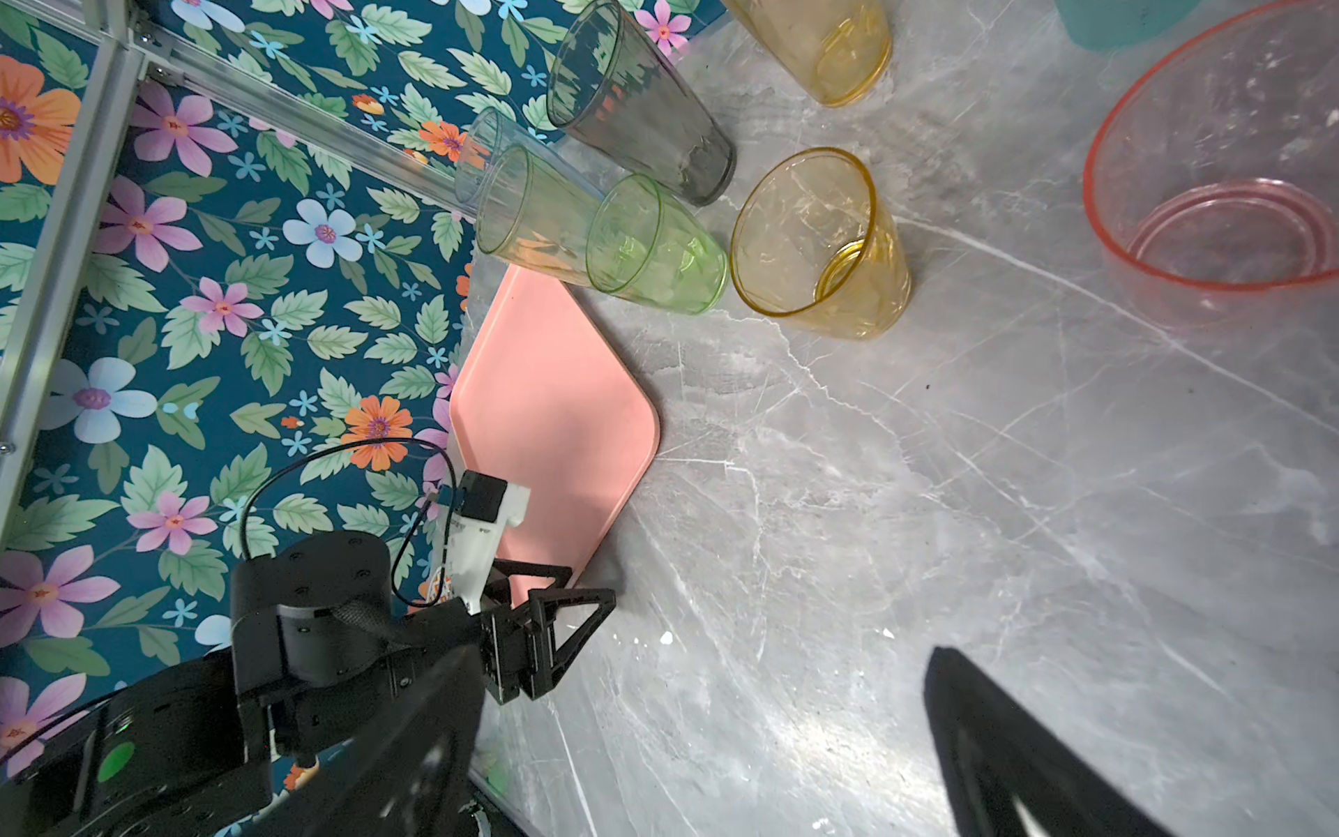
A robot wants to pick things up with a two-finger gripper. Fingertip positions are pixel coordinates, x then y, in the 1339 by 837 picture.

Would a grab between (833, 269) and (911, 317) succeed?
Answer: Yes

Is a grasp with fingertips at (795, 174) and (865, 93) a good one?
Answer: No

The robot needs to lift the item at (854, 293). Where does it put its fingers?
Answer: [[777, 339], [905, 198]]

